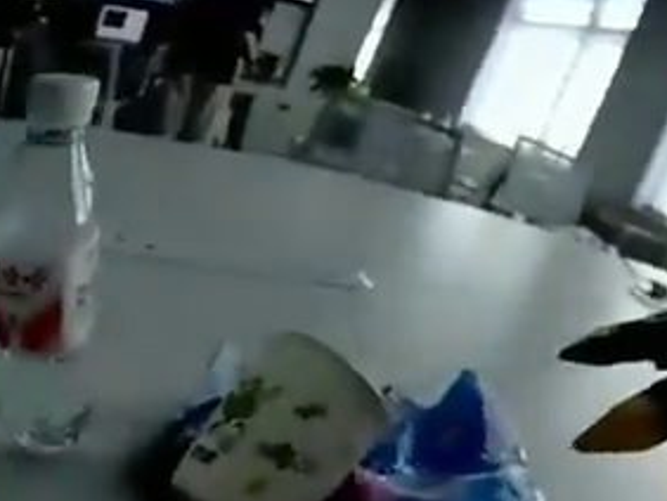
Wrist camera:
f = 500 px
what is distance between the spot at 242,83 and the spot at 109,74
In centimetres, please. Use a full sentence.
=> The direct distance between the spot at 242,83 and the spot at 109,74 works out to 95 centimetres.
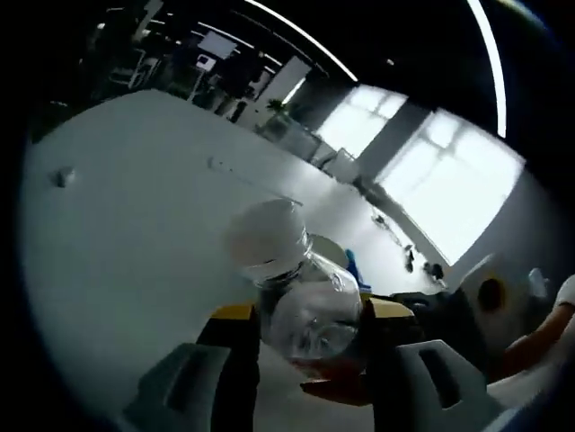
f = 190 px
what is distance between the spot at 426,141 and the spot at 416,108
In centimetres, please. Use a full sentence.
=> The direct distance between the spot at 426,141 and the spot at 416,108 works out to 76 centimetres.
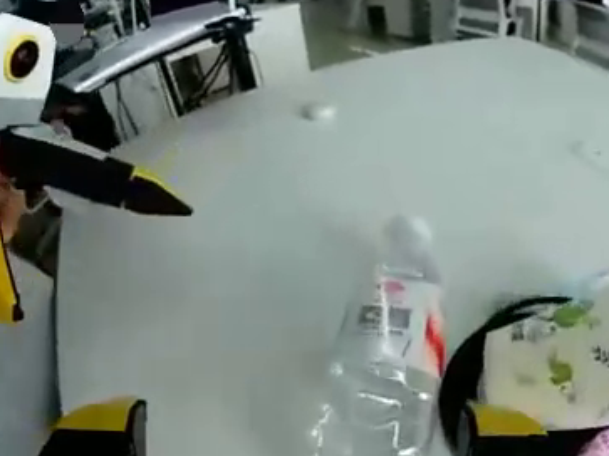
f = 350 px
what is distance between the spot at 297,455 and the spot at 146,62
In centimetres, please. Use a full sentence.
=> The direct distance between the spot at 297,455 and the spot at 146,62 works out to 45 centimetres.
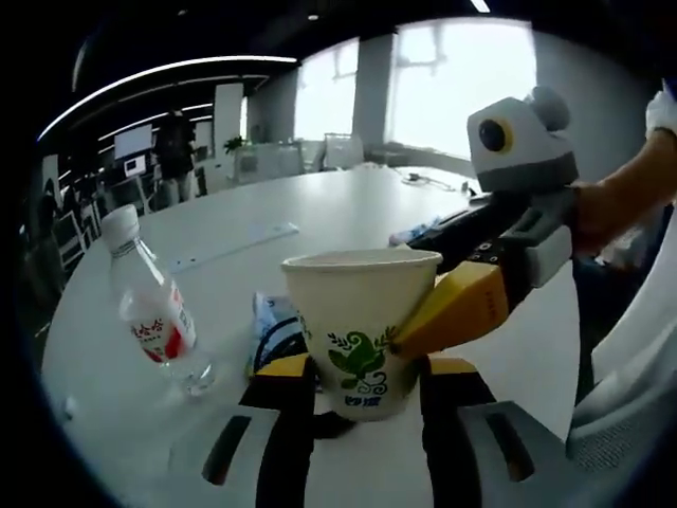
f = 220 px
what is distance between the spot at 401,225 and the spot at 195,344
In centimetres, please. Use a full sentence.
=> The direct distance between the spot at 401,225 and the spot at 195,344 works out to 48 centimetres.
